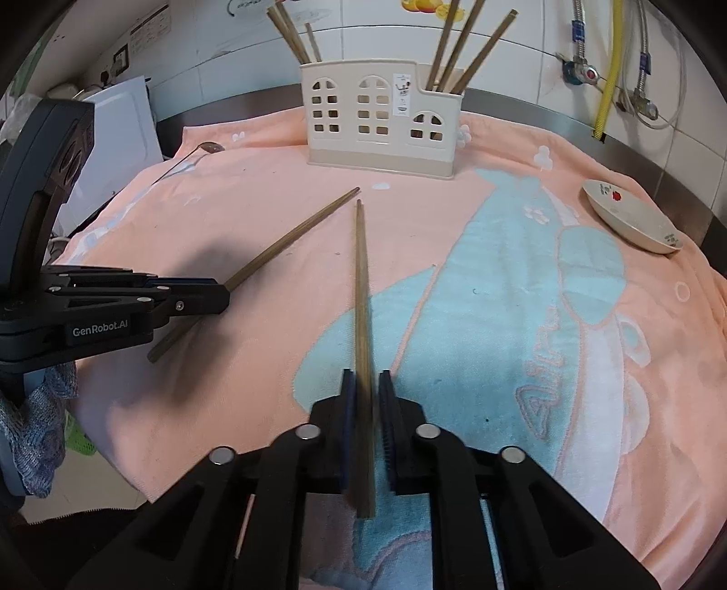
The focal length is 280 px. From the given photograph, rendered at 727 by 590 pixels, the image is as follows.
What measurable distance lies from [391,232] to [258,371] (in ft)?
0.473

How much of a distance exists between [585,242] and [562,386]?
19.1cm

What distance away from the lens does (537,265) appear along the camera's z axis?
0.610 feet

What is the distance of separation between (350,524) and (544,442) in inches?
3.72

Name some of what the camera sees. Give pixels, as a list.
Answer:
- small shallow dish (631,223)

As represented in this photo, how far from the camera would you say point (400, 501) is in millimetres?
91

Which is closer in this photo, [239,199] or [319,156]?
[239,199]

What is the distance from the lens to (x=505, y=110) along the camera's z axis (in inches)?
12.27

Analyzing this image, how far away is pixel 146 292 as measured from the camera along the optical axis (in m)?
0.102

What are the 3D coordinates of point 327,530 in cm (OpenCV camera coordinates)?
(-1.4, 8.6, 8.3)

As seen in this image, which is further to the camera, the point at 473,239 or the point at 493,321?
the point at 473,239

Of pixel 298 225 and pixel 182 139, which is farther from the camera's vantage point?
pixel 182 139

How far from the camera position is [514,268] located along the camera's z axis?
183mm

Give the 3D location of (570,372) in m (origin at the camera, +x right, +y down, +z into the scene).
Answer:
(0.119, 0.037, 0.124)

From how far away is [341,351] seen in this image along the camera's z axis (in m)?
0.141

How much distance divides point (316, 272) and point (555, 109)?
0.479 meters

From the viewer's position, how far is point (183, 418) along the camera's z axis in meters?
0.112

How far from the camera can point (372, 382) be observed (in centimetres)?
12.7
